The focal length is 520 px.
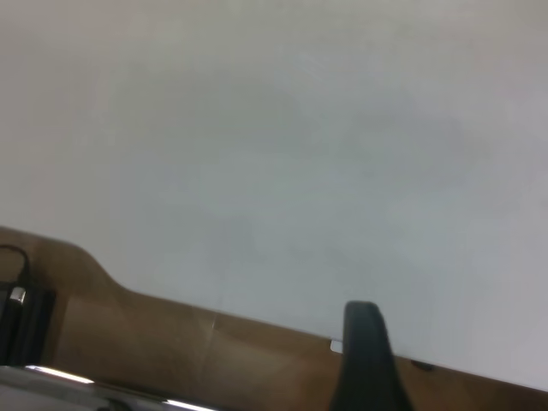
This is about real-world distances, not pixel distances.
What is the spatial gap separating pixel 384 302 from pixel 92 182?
24.6 cm

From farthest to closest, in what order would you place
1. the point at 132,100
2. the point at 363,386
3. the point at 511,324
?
1. the point at 132,100
2. the point at 511,324
3. the point at 363,386

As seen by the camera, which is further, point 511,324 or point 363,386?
point 511,324

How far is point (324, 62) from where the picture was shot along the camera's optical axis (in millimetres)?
441

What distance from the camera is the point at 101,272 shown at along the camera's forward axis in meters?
0.42

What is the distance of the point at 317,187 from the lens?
1.358 ft

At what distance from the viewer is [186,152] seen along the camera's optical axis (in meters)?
0.42

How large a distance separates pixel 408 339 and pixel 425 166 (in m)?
0.14

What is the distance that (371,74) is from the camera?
43.7 cm

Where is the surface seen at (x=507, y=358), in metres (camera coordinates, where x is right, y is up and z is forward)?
(0.172, -0.108, 0.381)

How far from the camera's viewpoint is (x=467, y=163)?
16.44 inches

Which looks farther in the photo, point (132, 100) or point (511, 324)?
point (132, 100)

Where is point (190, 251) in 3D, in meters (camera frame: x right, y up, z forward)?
(-0.061, -0.032, 0.402)

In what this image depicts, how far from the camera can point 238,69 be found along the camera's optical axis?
1.443ft

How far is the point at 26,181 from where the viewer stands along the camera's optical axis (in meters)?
0.42

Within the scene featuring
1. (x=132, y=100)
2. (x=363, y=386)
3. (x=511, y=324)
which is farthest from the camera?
(x=132, y=100)

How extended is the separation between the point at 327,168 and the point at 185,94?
133 millimetres

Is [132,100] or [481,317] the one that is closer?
[481,317]

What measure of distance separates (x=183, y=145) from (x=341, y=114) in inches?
5.18

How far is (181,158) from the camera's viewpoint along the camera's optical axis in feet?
1.38

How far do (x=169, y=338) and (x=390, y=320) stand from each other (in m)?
0.22

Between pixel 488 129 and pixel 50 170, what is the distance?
1.159 feet

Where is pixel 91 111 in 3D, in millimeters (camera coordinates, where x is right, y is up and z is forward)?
(-147, 81, 432)
